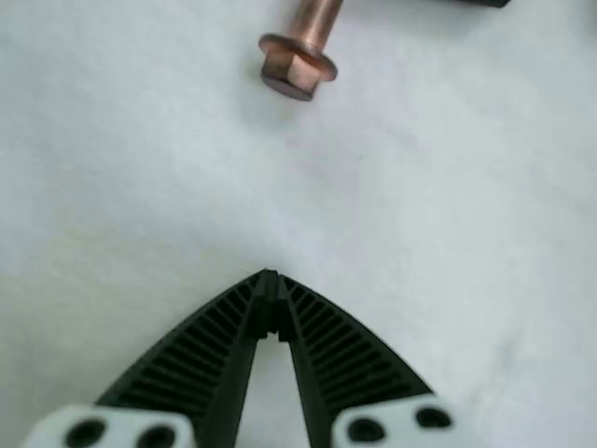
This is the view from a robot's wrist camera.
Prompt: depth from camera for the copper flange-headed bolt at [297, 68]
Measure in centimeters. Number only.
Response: 10.1

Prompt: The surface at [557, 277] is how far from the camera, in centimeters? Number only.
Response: 11.8

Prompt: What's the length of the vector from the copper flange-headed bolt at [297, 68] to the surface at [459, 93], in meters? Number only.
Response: 0.046

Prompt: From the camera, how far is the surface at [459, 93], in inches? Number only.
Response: 4.5

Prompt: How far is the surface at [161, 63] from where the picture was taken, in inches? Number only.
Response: 4.7

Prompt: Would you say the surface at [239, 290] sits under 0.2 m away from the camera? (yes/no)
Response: yes

